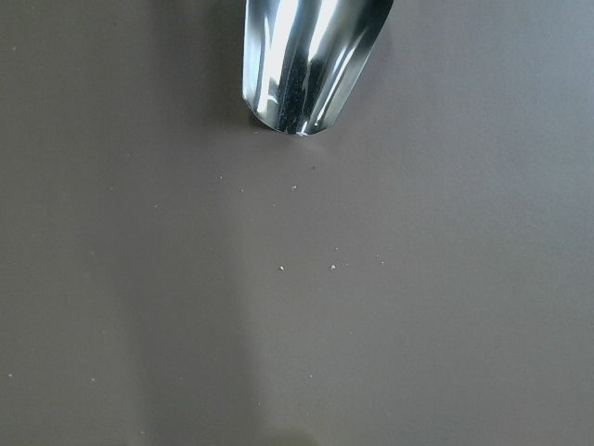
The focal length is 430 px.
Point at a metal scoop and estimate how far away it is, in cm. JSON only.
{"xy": [306, 65], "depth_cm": 30.0}
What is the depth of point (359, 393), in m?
0.334
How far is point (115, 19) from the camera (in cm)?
31.7
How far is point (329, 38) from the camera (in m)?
0.296
